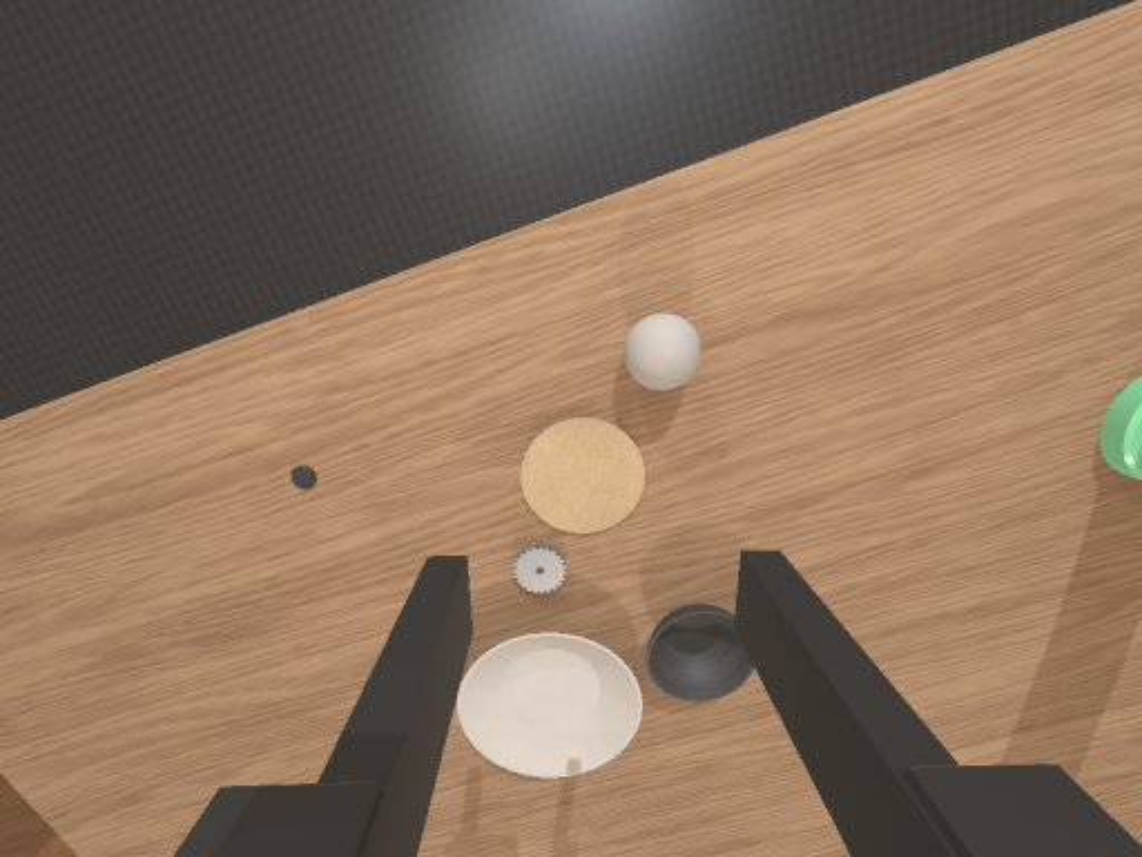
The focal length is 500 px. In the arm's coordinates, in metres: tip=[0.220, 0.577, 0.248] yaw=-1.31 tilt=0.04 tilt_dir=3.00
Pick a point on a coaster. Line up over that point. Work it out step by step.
Coaster: at (583, 474)
Spot straight below the gripper: (579, 378)
Error right in the picture: about 0.003 m
Error up in the picture: about -0.074 m
Picture right, in the arm's axes = (cos(yaw), sin(yaw)) = (cos(-1.31), sin(-1.31)) = (0.258, -0.966)
Picture up, in the arm's axes = (-sin(yaw), cos(yaw)) = (0.966, 0.258)
Move = error right * picture right + error up * picture up = 0.003 * (0.258, -0.966) + (-0.074) * (0.966, 0.258) = (-0.071, -0.022) m
Target = tip + move = (0.220, 0.577) + (-0.071, -0.022) = (0.149, 0.555) m
Length of the move = sqrt((-0.071)^2 + (-0.022)^2) = 0.074 m
Lined up to begin with (within 0.02 m)? 0.074 >= 0.02, so no
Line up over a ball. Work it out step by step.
Ball: at (663, 351)
Spot straight below the gripper: (579, 378)
Error right in the picture: about 0.051 m
Error up in the picture: about 0.028 m
Picture right, in the arm's axes = (cos(yaw), sin(yaw)) = (cos(-1.31), sin(-1.31)) = (0.258, -0.966)
Picture up, in the arm's axes = (-sin(yaw), cos(yaw)) = (0.966, 0.258)
Move = error right * picture right + error up * picture up = 0.051 * (0.258, -0.966) + 0.028 * (0.966, 0.258) = (0.040, -0.042) m
Target = tip + move = (0.220, 0.577) + (0.040, -0.042) = (0.260, 0.535) m
Length of the move = sqrt(0.040^2 + (-0.042)^2) = 0.058 m
Lined up to begin with (within 0.02 m)? 0.058 >= 0.02, so no
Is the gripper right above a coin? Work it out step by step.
Coin: at (304, 478)
Spot straight below the gripper: (579, 378)
Error right in the picture: about -0.212 m
Error up in the picture: about -0.077 m
Picture right, in the arm's axes = (cos(yaw), sin(yaw)) = (cos(-1.31), sin(-1.31)) = (0.258, -0.966)
Picture up, in the arm's axes = (-sin(yaw), cos(yaw)) = (0.966, 0.258)
Move = error right * picture right + error up * picture up = -0.212 * (0.258, -0.966) + (-0.077) * (0.966, 0.258) = (-0.129, 0.185) m
Target = tip + move = (0.220, 0.577) + (-0.129, 0.185) = (0.091, 0.762) m
Length of the move = sqrt((-0.129)^2 + 0.185^2) = 0.226 m
Lined up (within 0.02 m)? 0.226 >= 0.02, so no
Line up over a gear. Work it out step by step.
Gear: at (534, 563)
Spot straight below the gripper: (579, 378)
Error right in the picture: about -0.037 m
Error up in the picture: about -0.150 m
Picture right, in the arm's axes = (cos(yaw), sin(yaw)) = (cos(-1.31), sin(-1.31)) = (0.258, -0.966)
Picture up, in the arm's axes = (-sin(yaw), cos(yaw)) = (0.966, 0.258)
Move = error right * picture right + error up * picture up = -0.037 * (0.258, -0.966) + (-0.150) * (0.966, 0.258) = (-0.154, -0.003) m
Target = tip + move = (0.220, 0.577) + (-0.154, -0.003) = (0.066, 0.574) m
Length of the move = sqrt((-0.154)^2 + (-0.003)^2) = 0.154 m
Lined up to begin with (within 0.02 m)? 0.154 >= 0.02, so no
